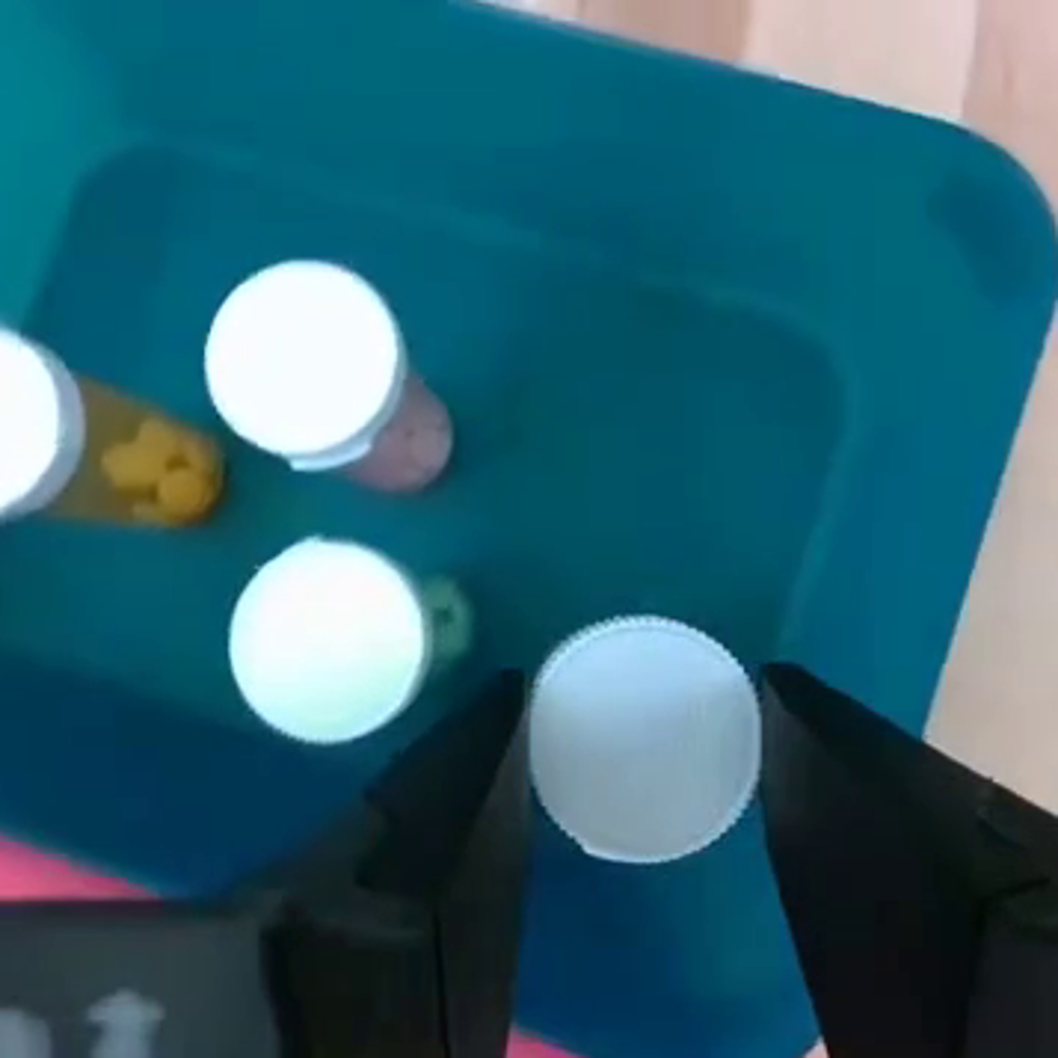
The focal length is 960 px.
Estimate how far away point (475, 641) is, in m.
0.19
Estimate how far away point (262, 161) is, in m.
0.20
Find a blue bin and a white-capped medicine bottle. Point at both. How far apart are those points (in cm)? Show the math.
Blue bin: pixel (896, 354), depth ≈ 17.0 cm
White-capped medicine bottle: pixel (638, 739), depth ≈ 10.3 cm
Offset across the image ≈ 7.5 cm
Depth offset = 17.0 - 10.3 = 6.7 cm
Distance = sqrt(offset across the image^2 + depth offset^2) = sqrt(7.5^2 + 6.7^2) = 10.1 cm
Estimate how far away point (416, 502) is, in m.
0.19
